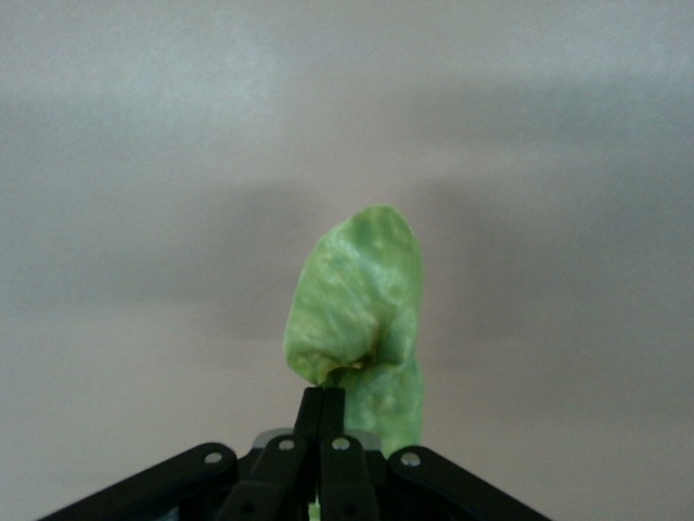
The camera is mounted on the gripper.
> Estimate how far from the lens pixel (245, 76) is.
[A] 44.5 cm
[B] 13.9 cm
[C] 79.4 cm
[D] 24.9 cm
[D]
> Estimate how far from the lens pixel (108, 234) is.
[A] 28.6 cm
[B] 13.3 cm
[A]
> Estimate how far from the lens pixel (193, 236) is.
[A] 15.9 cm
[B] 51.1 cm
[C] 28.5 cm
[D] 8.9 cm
[C]
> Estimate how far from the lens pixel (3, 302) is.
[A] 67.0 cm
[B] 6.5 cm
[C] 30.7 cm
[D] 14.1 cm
[C]
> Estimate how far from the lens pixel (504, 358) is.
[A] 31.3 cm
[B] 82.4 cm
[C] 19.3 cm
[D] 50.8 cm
[A]
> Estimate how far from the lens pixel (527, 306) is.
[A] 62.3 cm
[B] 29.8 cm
[B]
